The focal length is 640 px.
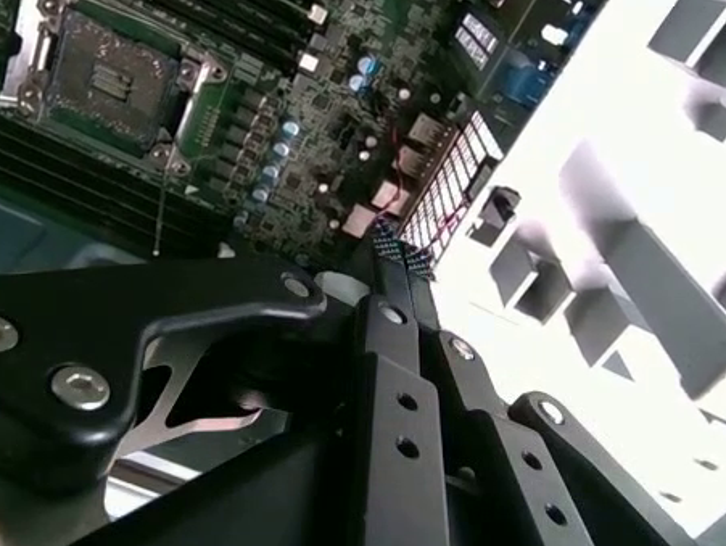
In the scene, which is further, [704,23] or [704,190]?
[704,190]

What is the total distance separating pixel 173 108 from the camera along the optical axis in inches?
13.04

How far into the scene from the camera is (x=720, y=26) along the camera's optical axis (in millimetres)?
297

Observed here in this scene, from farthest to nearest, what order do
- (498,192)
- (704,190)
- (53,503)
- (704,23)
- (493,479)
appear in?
(704,190), (704,23), (498,192), (493,479), (53,503)

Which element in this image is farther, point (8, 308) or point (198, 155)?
point (198, 155)

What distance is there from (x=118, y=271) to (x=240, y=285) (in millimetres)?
20

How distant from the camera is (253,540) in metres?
0.066

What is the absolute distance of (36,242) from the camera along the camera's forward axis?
1.123ft

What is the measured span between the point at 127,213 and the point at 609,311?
0.946 feet

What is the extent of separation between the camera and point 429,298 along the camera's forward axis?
0.143 m

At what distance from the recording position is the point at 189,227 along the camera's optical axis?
0.362 meters

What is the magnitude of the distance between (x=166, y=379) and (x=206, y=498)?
0.029m

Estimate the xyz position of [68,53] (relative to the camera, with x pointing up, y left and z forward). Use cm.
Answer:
(10.9, 14.7, 31.8)

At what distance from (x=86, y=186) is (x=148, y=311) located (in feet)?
0.971

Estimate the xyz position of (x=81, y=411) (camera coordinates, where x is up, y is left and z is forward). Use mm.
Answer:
(-15, 31, 68)

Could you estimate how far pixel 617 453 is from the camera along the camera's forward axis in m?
0.474

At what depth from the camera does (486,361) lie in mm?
435

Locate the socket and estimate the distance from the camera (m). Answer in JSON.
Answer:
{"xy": [116, 82], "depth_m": 0.326}
